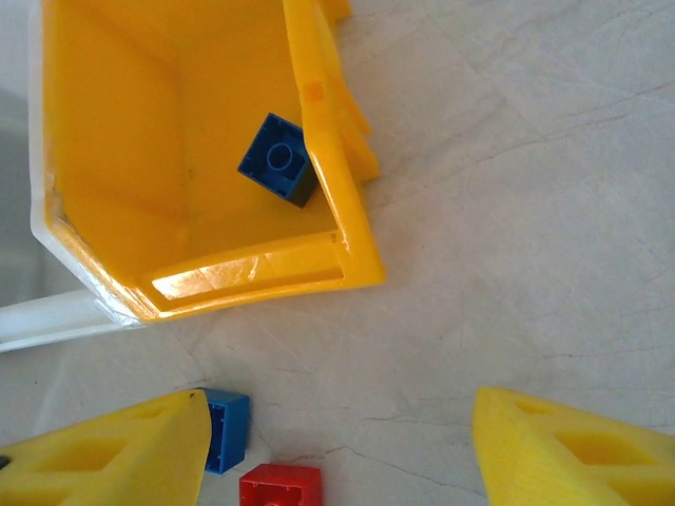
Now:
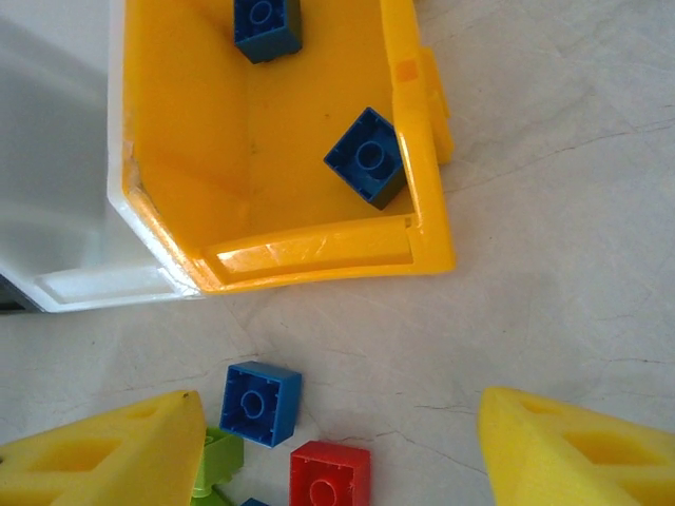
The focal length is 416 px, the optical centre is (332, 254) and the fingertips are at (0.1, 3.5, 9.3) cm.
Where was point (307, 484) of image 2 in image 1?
out of view
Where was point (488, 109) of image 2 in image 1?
[412, 123]
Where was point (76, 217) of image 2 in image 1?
[12, 254]
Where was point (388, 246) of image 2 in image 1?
[318, 262]
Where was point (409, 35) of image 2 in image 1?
[315, 58]
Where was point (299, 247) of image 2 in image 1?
[232, 269]
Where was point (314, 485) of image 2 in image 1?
out of view
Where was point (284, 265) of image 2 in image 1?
[220, 288]
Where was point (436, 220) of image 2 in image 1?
[359, 235]
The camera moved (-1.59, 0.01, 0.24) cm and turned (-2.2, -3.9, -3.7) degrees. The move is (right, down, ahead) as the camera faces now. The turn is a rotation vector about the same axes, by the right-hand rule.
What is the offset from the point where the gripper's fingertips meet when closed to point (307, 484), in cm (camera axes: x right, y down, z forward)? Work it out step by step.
In image 1: out of view, so can't triangulate
Depth ≈ 18.5 cm
Right of the camera ≈ -1.1 cm
Down from the camera ≈ 10.4 cm
From the fingertips = (right, down, depth) - fingertips = (-1.1, 10.4, 18.5) - (0.1, 3.5, 9.3) = (-1.2, 6.9, 9.2) cm
Between the fingers? no
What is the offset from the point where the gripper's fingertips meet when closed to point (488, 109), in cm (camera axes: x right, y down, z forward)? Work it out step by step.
In image 1: (412, 123)
Lens distortion: small
With the camera's turn undone = (412, 123) rotated by (2.2, 3.9, 3.7) degrees = (452, 109)
Disparity in x = 452 - 488 = -36 px
Pixels from centre = 452 - 332 = 120 px
Depth = (focal length · move right - pixels from centre · move ahead) / disparity = (416 · (-1.59) - 120 · 0.24) / (-36) = (-661.44 - 28.8) / (-36) = -690.24 / (-36) = 19.2 cm
Right of the camera = (x - centre x) · depth / focal length = (488 - 332) · 19.2 / 416 = 7.2 cm
Down from the camera = (y - centre y) · depth / focal length = (109 - 254) · 19.2 / 416 = -6.7 cm
From the fingertips = (right, down, depth) - fingertips = (7.2, -6.7, 19.2) - (0.1, 3.5, 9.3) = (7.1, -10.2, 9.9) cm
Between the fingers? no
